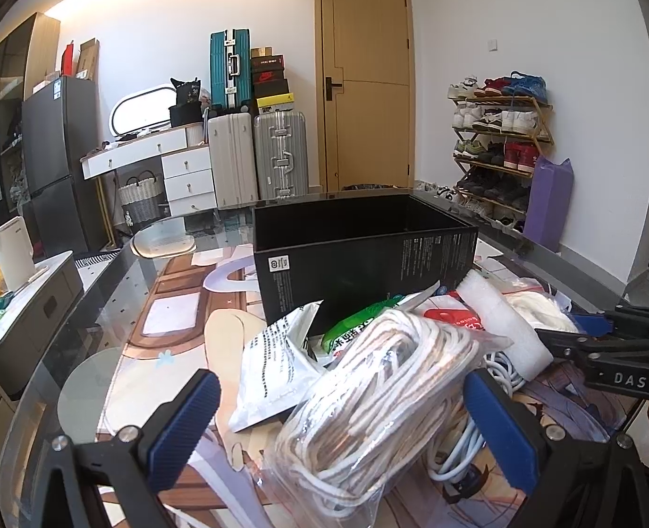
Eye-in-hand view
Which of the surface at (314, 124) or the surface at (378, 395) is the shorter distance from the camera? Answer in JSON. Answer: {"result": "surface at (378, 395)"}
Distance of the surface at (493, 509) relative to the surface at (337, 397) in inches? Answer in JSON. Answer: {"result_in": 4.0}
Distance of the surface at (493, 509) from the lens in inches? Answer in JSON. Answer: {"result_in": 3.3}
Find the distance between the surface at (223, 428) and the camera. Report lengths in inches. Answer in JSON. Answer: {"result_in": 5.6}
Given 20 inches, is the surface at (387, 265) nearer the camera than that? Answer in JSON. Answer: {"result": true}
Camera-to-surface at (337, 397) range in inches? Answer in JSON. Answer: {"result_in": 4.2}
